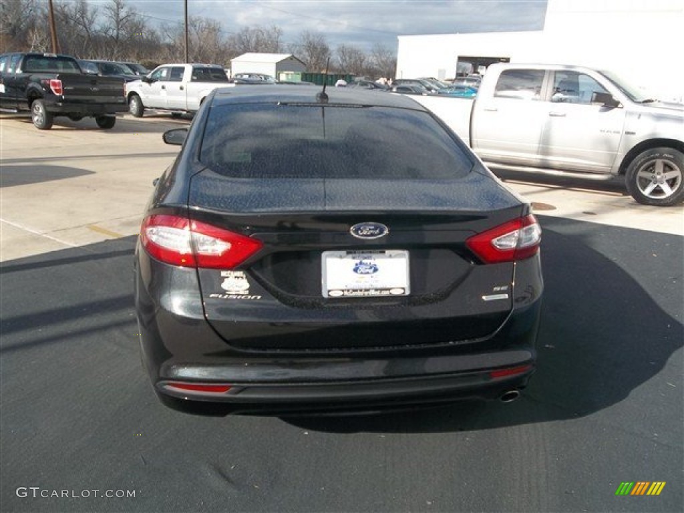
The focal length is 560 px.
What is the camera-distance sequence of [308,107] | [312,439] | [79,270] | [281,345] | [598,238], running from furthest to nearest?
1. [598,238]
2. [79,270]
3. [308,107]
4. [312,439]
5. [281,345]

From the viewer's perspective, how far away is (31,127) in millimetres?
15125

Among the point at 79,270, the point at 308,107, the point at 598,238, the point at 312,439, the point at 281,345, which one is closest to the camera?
the point at 281,345

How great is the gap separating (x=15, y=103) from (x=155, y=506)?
15.8m

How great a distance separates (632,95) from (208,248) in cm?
835

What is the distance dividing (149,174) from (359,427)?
7.47 meters

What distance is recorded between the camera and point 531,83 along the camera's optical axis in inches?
357

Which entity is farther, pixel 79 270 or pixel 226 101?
pixel 79 270

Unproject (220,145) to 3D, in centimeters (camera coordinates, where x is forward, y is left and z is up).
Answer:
(282, 61, 55)

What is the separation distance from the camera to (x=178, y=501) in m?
2.32

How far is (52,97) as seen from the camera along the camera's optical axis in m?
13.8

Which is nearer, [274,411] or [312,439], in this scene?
[274,411]

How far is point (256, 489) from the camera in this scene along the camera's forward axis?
94.7 inches

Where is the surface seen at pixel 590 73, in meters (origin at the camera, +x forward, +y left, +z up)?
(8.59, -3.78, 2.78)

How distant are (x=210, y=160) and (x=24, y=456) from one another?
1581 mm

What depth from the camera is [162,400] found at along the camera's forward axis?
7.63 feet

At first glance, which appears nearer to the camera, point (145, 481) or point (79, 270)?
point (145, 481)

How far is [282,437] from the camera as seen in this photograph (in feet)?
8.98

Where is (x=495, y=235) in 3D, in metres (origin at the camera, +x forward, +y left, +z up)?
(2.31, -0.63, 0.09)

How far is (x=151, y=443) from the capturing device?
2.65 meters

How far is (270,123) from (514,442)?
80.7 inches

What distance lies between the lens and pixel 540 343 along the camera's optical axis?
3.67m

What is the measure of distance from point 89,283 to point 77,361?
126 cm
